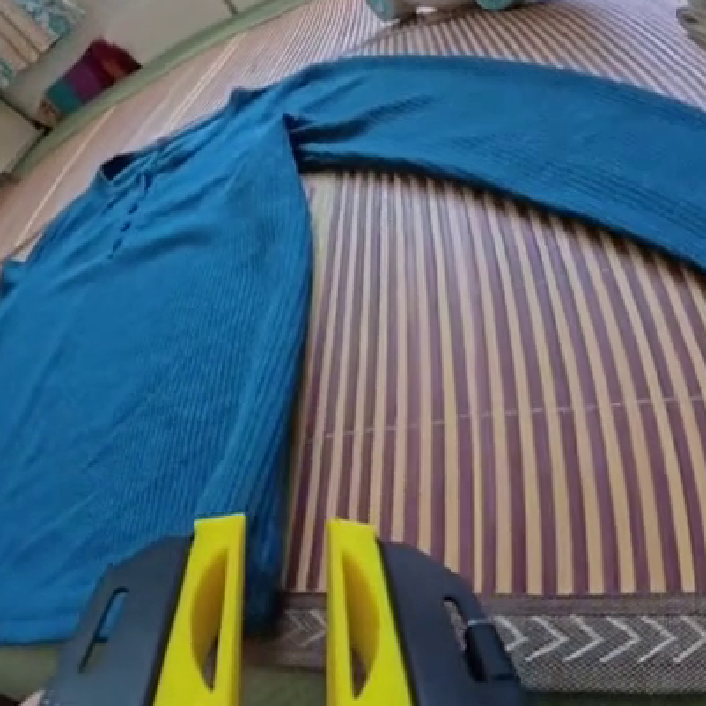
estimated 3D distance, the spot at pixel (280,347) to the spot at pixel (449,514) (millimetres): 158
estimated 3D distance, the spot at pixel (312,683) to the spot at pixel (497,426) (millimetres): 155
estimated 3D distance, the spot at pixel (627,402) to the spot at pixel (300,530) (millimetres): 177
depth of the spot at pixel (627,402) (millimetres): 218
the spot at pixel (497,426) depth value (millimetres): 237
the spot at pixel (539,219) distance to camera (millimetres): 316
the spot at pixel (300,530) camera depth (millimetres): 248
